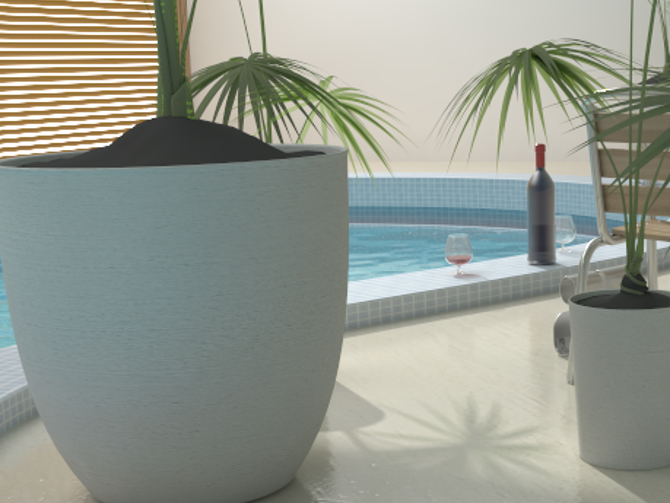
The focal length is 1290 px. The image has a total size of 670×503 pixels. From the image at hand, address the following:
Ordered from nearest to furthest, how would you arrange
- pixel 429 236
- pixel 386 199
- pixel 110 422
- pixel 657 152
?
pixel 657 152, pixel 110 422, pixel 429 236, pixel 386 199

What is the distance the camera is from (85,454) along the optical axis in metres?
2.35

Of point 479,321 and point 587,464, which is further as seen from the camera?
point 479,321

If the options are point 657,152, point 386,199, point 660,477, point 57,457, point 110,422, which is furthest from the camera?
point 386,199

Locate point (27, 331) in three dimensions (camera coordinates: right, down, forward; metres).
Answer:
(-0.54, 0.14, 2.34)

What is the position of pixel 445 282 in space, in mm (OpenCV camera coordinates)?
(376, 104, 4366)

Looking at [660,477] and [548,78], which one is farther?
[548,78]

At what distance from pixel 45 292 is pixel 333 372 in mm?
553

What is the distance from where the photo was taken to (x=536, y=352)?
3.59 metres

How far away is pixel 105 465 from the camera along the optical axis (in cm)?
234

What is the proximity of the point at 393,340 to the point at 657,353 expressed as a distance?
1.46 m

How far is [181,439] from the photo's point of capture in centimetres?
227

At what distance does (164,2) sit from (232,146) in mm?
311

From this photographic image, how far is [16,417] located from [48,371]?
2.67 feet

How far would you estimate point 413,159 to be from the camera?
11.4m

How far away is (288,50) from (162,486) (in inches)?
388

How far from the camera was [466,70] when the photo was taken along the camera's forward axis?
11.1 m

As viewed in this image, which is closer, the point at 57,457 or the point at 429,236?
the point at 57,457

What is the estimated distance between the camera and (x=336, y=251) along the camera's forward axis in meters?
2.38

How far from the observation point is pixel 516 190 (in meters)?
8.36

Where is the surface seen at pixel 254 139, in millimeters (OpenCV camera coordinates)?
(-146, -206, 2411)

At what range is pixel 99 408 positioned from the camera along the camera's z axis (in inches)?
89.5

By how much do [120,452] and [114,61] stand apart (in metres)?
9.98
